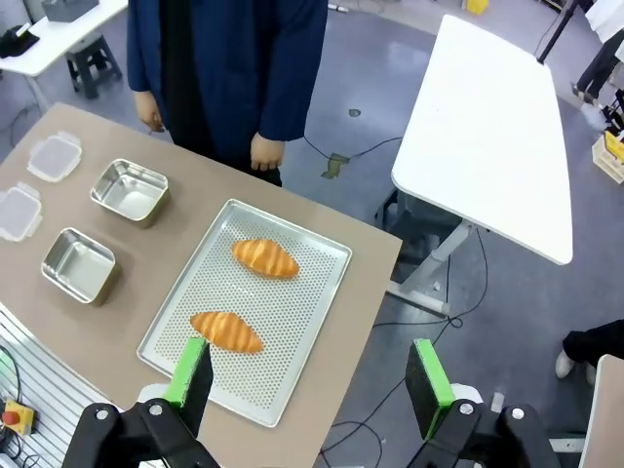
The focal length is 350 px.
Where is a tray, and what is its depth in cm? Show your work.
Location: (285, 311)
Edges: (179, 277), (314, 341)
Span in pixels = sqrt((314 - 179)**2 + (341 - 277)**2) = 149 px
True span ~ 30.9 cm
Distance = focal length * true span / span in pixels = 350 * 30.9 / 149 = 72.6 cm
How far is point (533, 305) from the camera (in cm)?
169.3
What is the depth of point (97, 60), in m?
2.116
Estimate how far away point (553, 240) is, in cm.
84.9
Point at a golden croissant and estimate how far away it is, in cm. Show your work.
Location: (263, 255)
Edges: (236, 242), (297, 272)
Span in pixels = sqrt((297 - 236)**2 + (272 - 242)**2) = 68 px
True span ~ 14.2 cm
Distance = focal length * true span / span in pixels = 350 * 14.2 / 68 = 73.1 cm
